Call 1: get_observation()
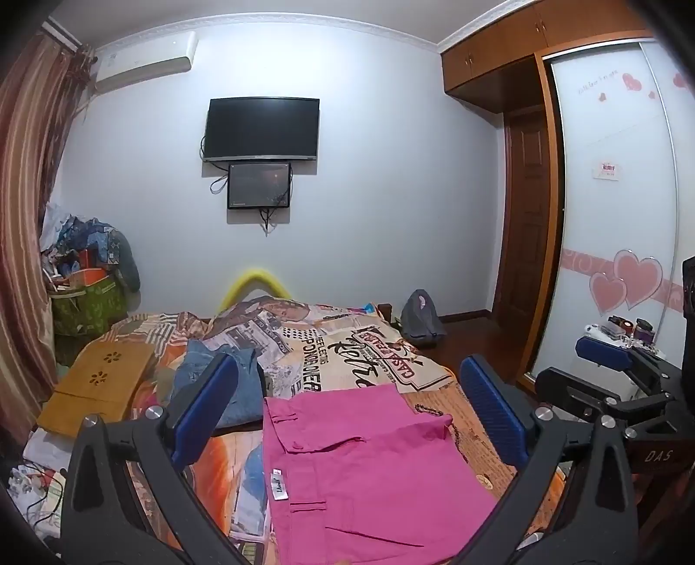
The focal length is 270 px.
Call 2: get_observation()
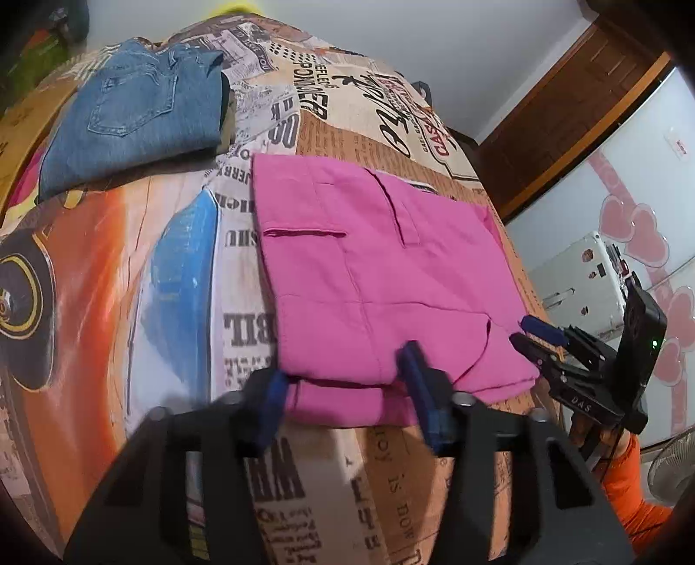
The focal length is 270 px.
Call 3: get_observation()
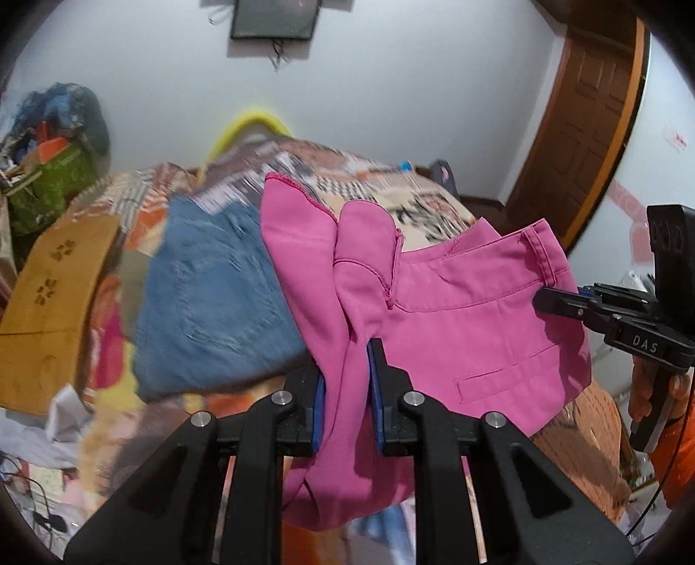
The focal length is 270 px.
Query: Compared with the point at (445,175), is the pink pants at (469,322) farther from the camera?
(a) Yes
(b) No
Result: (b)
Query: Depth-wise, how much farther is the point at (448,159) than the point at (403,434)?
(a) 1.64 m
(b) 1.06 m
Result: (a)
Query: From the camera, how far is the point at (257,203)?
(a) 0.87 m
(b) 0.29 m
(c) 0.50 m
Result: (c)
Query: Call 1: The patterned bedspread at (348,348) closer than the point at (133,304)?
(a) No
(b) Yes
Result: (b)
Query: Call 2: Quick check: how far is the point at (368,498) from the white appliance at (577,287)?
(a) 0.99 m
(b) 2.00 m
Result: (a)
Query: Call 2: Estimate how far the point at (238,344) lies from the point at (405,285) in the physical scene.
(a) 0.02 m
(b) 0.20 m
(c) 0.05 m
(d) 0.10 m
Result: (d)
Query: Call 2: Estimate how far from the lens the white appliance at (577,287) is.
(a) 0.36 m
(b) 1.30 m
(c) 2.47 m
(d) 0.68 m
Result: (d)
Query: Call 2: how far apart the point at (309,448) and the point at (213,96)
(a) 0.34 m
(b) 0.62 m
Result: (a)
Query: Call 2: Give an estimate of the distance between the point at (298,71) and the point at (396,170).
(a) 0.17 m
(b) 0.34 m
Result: (b)
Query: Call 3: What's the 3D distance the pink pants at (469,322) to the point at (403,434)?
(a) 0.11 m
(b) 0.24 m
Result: (a)
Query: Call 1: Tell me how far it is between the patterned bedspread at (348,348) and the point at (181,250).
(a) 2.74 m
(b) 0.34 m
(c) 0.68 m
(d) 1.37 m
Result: (d)
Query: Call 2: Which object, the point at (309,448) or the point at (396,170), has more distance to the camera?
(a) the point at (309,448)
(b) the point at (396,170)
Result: (b)
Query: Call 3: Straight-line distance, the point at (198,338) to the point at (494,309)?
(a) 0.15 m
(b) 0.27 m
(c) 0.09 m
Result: (b)
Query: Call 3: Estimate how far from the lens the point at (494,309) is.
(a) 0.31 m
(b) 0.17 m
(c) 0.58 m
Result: (b)
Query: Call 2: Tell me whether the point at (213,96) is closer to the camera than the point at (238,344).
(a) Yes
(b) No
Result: (b)
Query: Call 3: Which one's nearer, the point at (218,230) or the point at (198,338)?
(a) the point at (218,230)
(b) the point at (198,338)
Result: (b)
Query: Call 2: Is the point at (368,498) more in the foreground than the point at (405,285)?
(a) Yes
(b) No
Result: (a)
